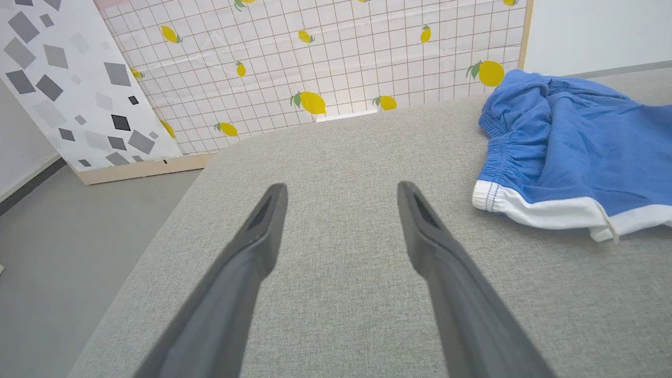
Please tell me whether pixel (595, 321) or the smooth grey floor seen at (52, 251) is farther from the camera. the smooth grey floor seen at (52, 251)
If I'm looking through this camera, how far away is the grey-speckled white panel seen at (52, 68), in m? around 0.907 meters
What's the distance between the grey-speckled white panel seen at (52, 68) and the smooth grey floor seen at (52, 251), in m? around 0.669 meters
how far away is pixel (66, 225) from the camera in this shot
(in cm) around 109.8 centimeters
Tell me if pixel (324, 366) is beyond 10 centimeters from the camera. yes
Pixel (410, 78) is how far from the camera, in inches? around 35.3 inches
